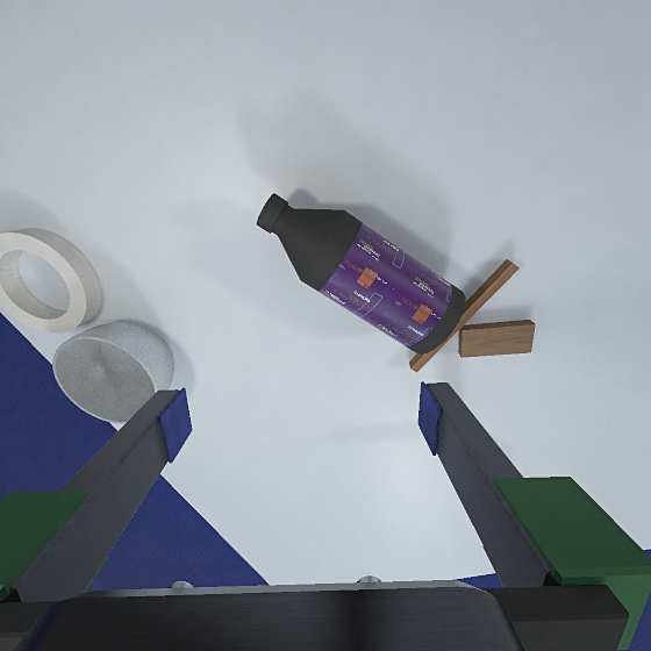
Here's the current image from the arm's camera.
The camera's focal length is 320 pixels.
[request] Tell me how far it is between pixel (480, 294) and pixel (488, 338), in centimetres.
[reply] 5.1
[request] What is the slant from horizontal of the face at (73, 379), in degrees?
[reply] 87
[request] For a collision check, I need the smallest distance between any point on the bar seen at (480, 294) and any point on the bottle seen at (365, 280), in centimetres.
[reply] 2.5
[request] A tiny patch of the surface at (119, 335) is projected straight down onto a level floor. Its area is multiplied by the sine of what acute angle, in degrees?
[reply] 3
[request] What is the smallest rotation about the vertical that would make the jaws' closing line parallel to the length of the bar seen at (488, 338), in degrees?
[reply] 7
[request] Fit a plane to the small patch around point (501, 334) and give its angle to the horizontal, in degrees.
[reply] 0
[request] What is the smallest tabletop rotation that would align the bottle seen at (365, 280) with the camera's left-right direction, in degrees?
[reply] 32
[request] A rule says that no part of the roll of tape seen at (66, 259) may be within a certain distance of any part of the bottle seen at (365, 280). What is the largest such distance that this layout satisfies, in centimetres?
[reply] 20.2
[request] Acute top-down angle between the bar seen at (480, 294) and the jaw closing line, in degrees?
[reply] 56
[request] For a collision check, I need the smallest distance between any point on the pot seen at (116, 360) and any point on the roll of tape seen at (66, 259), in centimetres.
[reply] 1.0
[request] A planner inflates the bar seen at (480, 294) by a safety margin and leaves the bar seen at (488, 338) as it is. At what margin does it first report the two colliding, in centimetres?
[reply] 0.4
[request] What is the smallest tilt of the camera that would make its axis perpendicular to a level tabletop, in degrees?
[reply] 27
